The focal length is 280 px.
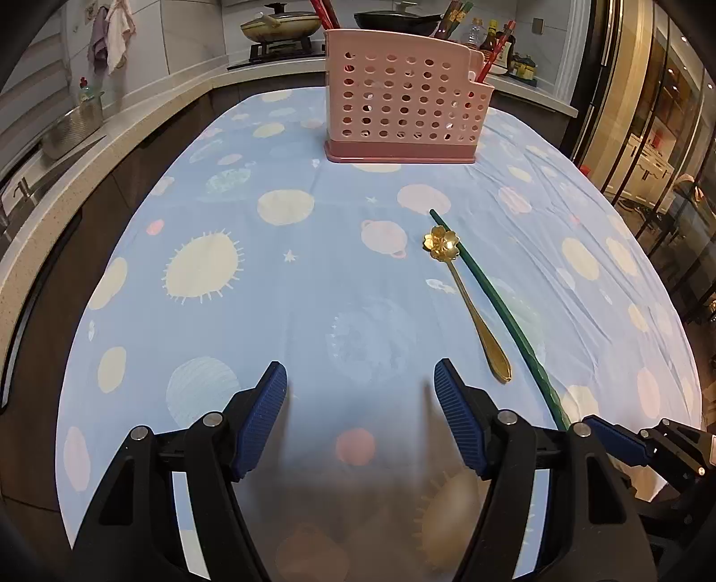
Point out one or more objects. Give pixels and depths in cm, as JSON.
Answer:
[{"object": "spoon", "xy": [470, 305], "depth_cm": 16.9}]

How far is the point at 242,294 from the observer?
0.17 meters

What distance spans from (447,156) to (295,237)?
20.8 centimetres

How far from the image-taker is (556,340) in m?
0.15

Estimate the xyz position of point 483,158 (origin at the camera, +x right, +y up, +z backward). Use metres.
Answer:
(0.163, 0.173, -0.305)

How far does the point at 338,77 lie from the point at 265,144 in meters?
0.14

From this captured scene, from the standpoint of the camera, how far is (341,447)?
0.382ft

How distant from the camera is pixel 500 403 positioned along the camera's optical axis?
0.13 meters

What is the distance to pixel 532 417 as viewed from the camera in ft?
0.40

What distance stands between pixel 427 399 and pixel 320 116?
1.340 ft

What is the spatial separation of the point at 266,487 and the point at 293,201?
0.689 feet

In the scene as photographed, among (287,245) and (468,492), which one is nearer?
(468,492)

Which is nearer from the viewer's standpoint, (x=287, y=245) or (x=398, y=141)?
(x=287, y=245)

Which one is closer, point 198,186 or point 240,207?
point 240,207

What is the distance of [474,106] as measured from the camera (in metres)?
0.23

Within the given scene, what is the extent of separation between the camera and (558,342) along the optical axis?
15.2 centimetres

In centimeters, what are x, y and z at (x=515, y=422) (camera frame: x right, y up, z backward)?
(4.9, -4.1, -6.8)

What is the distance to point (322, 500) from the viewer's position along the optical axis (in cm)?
10.0
